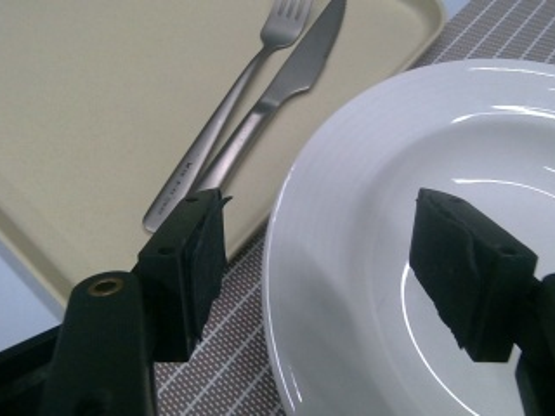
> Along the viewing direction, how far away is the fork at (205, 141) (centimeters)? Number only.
19.3
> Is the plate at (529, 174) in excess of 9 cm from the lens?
Yes
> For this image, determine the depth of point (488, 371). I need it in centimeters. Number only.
14.0
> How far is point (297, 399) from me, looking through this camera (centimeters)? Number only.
11.3
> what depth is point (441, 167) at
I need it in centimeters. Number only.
17.0
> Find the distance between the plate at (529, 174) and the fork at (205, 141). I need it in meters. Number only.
0.157
